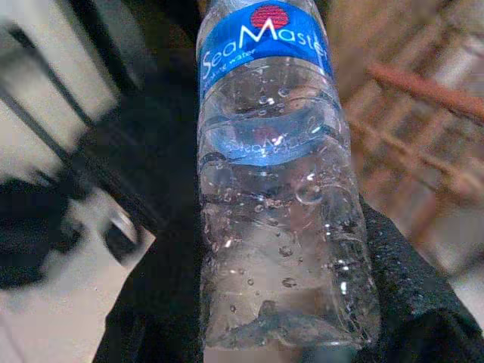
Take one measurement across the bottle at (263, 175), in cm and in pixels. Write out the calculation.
True size ≈ 4.3 cm
Edges: (200, 177), (353, 173)
Size in the image = √((353 - 200)² + (177 - 173)²) = 153 px
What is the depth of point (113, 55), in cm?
84.9
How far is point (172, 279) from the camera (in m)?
0.067
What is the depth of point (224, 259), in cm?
7.3
